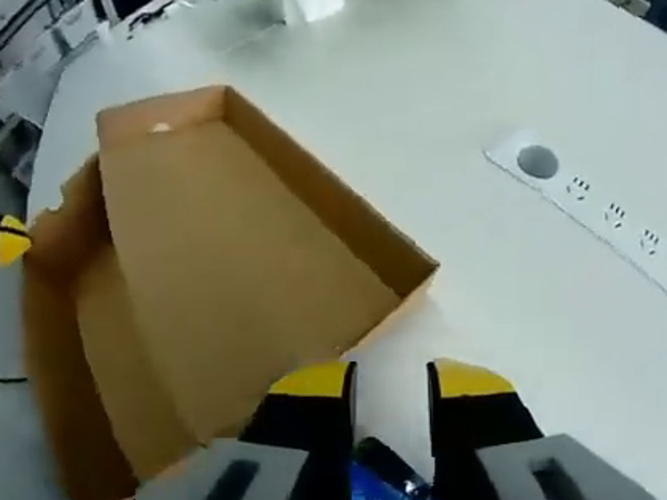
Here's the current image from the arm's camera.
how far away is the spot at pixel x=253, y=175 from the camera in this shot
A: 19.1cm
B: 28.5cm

B

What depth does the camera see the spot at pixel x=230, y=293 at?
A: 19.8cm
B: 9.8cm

A

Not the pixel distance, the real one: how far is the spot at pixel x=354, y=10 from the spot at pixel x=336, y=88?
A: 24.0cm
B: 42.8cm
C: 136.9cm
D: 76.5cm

A

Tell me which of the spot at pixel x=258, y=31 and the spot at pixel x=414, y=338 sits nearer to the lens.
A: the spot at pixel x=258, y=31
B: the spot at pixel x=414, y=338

B

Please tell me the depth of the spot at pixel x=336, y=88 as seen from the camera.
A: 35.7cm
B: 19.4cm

A

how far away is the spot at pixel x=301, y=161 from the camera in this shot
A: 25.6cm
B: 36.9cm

A

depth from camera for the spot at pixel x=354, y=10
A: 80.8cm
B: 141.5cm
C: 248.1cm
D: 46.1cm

D

